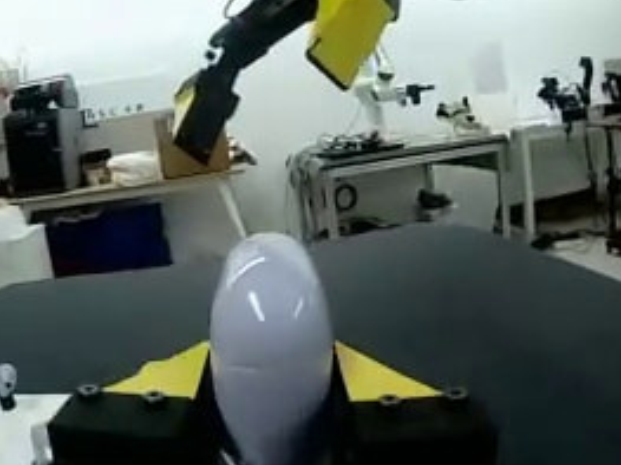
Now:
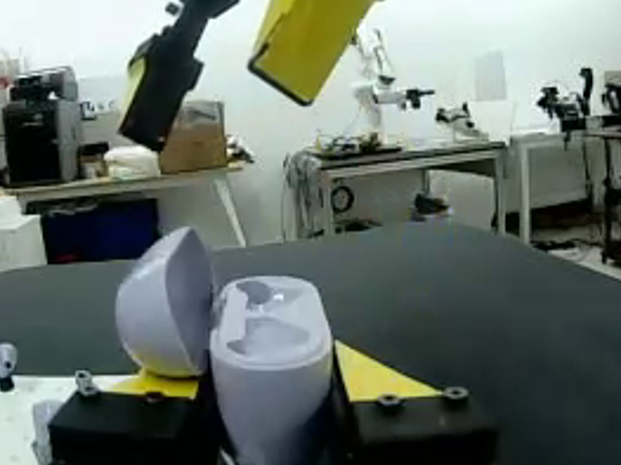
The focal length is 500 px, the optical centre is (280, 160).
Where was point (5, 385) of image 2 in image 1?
[7, 404]
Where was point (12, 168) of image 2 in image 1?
[15, 178]
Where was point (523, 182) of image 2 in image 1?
[525, 174]
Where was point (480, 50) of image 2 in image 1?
[478, 42]
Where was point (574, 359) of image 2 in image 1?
[568, 366]
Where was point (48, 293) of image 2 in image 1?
[51, 310]
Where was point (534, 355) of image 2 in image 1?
[528, 362]
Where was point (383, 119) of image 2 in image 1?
[384, 116]
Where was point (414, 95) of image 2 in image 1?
[414, 91]
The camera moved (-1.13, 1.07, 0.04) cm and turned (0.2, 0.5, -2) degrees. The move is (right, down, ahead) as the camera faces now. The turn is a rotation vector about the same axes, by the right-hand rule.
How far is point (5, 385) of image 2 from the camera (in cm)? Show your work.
In image 1: (7, 404)
Lens distortion: too large to triangulate
Estimated depth ~ 26.9 cm
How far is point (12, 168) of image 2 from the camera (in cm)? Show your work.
In image 1: (15, 178)
Lens distortion: too large to triangulate
Estimated depth ~ 250.8 cm
